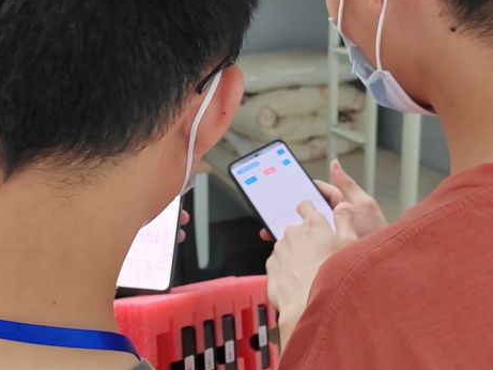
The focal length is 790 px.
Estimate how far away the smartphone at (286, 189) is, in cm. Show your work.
Edge pixels: (272, 141), (330, 224)
Real span across the line of sight ≈ 11.2 cm
Span in pixels = √((330 - 272)² + (224 - 141)²) = 101 px
Depth = focal length × real span / span in pixels = 790 × 11.2 / 101 = 87.6 cm
